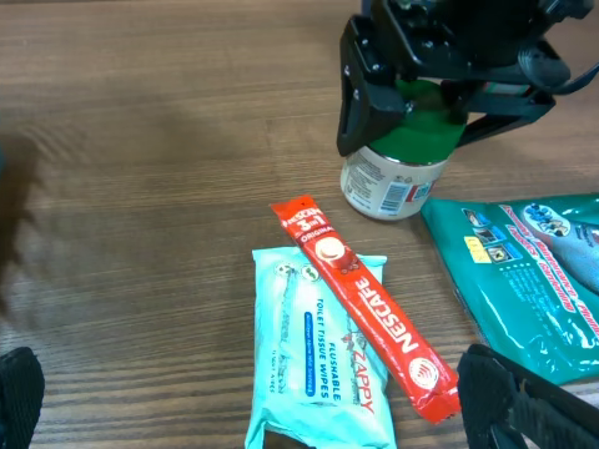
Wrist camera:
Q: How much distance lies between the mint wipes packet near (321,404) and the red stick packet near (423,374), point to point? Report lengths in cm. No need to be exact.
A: 5
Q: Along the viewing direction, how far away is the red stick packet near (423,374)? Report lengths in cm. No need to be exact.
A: 20
